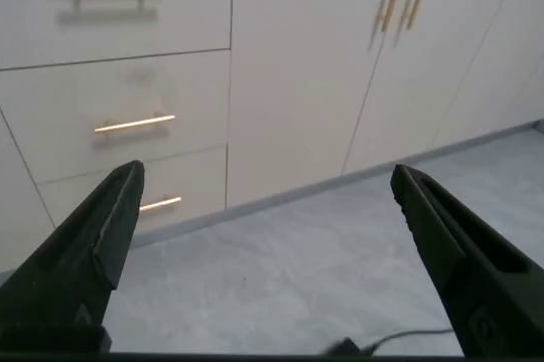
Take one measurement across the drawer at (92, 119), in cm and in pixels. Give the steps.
True size ≈ 35.6 cm
Edges: (11, 127), (227, 107)
Size in pixels = sqrt((227 - 11)^2 + (127 - 107)^2) = 217 px
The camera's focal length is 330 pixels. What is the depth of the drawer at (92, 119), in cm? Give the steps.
Distance = focal length * true size / size in pixels = 330 * 35.6 / 217 = 54.1 cm
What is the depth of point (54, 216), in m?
0.625
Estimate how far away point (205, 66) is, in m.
0.568
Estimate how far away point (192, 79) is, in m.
0.574
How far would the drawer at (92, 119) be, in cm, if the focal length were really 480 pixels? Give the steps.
Distance = focal length * true size / size in pixels = 480 * 35.6 / 217 = 78.7 cm
